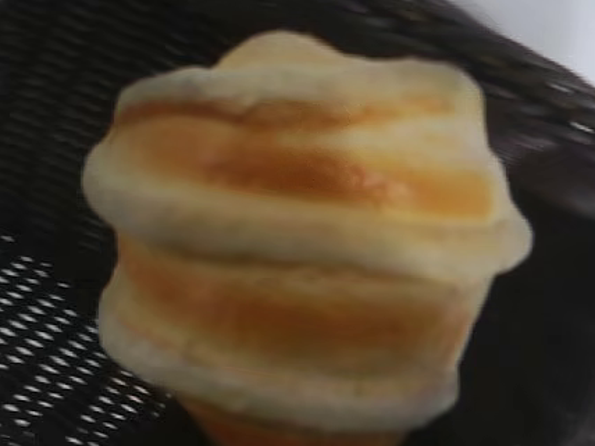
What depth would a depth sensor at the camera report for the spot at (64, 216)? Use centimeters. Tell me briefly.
The depth is 29.2 centimetres.
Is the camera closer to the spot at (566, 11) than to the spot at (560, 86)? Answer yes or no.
No.
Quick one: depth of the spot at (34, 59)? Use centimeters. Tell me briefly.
Roughly 29.0 centimetres.
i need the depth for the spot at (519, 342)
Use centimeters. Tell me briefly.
Somewhere near 27.6 centimetres.
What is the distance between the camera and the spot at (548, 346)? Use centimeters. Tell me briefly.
Depth: 27.3 centimetres.
